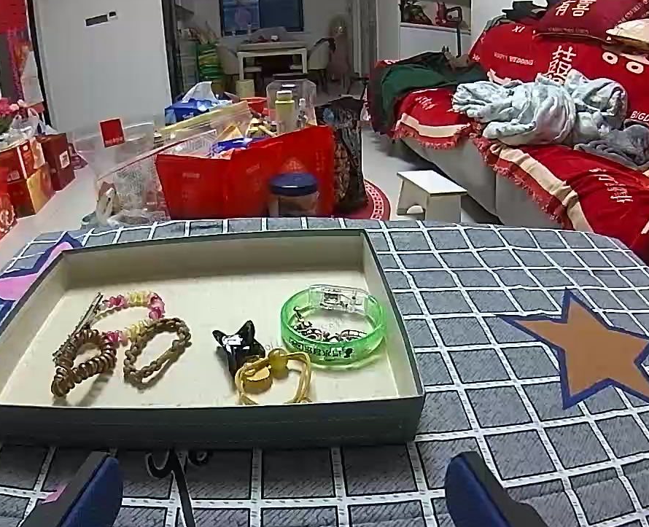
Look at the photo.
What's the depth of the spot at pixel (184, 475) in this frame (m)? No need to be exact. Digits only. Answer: 0.21
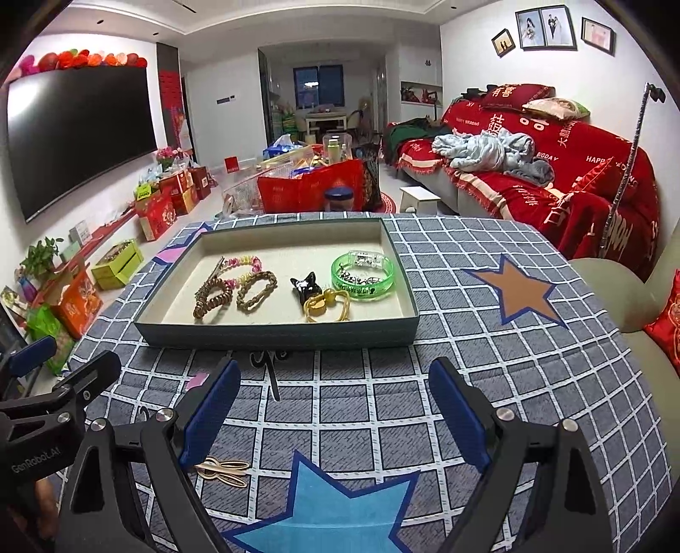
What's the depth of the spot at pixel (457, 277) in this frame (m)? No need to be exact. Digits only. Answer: 0.31
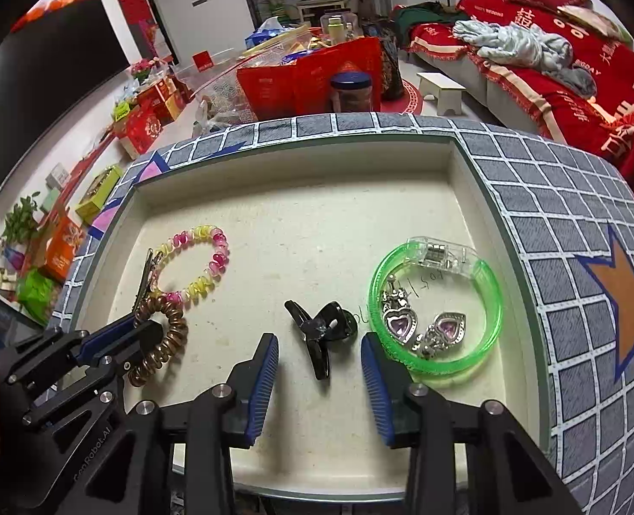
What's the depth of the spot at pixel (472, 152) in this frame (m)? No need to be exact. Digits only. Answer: 0.21
